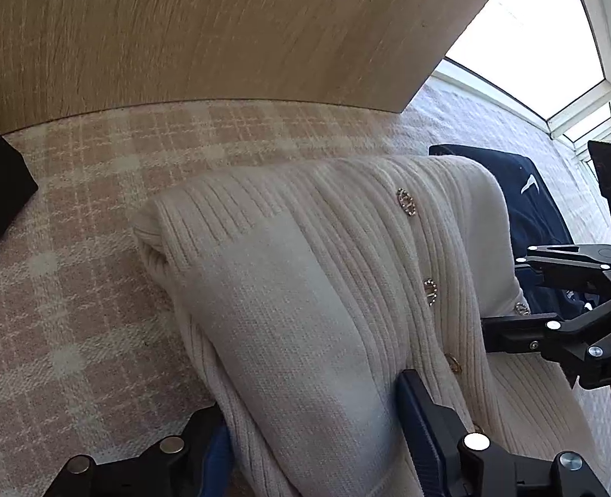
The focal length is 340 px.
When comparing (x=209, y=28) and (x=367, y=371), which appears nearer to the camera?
(x=367, y=371)

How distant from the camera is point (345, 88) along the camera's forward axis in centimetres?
24.3

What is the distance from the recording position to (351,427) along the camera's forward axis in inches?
3.18

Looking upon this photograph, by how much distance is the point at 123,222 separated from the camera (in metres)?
0.132

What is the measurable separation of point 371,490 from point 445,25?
0.995 ft

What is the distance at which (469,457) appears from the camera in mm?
57

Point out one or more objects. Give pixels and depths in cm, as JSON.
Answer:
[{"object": "pink plaid bedcover", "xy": [57, 302], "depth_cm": 10.1}, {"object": "cream ribbed cardigan", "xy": [308, 291], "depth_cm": 9.2}, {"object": "wooden headboard", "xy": [199, 13], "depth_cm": 13.9}]

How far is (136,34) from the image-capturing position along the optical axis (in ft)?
0.431

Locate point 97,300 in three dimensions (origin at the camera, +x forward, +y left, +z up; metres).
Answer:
(0.110, 0.081, -0.018)

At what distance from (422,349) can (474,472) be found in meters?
0.055

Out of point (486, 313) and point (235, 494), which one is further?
point (486, 313)

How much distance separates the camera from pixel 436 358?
0.355ft

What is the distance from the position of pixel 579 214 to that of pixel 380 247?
772 mm

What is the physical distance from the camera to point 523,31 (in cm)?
41.7

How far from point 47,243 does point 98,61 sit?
97 mm

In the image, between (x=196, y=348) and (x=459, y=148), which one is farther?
(x=459, y=148)

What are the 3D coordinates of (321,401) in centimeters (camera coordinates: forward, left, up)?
(8.1, -0.4, -4.0)

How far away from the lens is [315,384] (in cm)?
8.3
